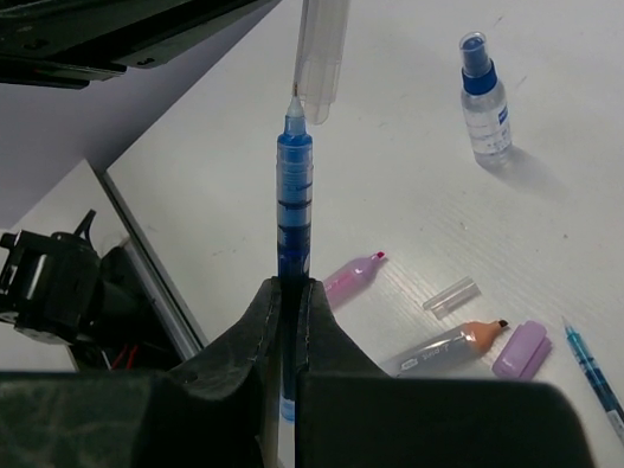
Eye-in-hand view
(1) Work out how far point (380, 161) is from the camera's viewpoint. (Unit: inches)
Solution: 17.8 inches from the camera.
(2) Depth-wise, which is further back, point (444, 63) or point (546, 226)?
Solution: I'd go with point (444, 63).
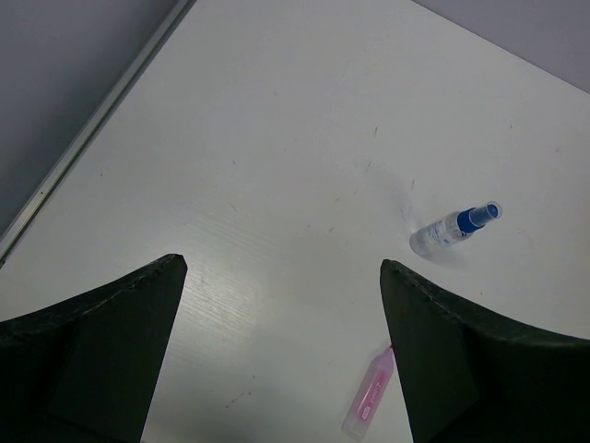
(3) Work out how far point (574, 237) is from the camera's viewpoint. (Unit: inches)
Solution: 19.8 inches from the camera.
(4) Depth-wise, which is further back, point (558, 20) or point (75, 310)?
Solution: I'd go with point (558, 20).
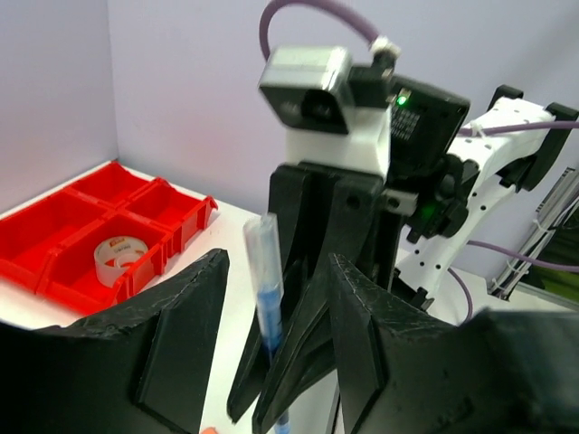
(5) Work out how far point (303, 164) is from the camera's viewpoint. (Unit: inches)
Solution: 7.8 inches from the camera.
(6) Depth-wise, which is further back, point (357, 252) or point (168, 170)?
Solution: I'd go with point (168, 170).
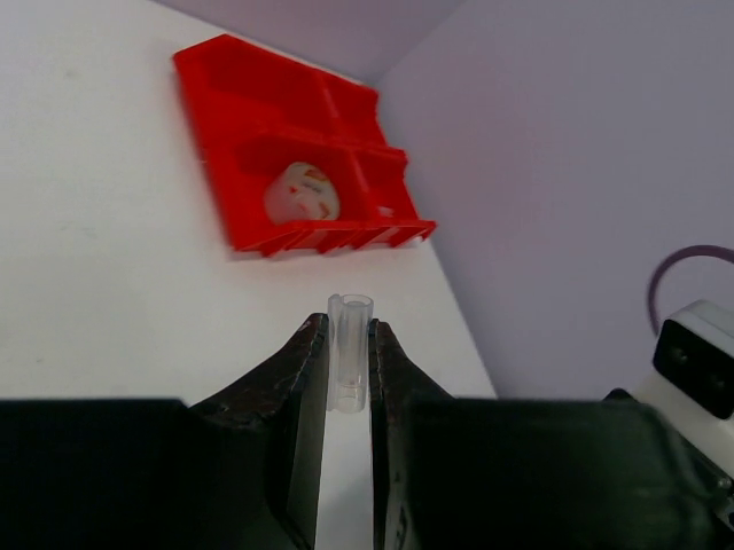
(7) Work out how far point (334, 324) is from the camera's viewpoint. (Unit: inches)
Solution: 5.8 inches from the camera.
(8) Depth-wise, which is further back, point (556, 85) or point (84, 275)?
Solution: I'd go with point (556, 85).
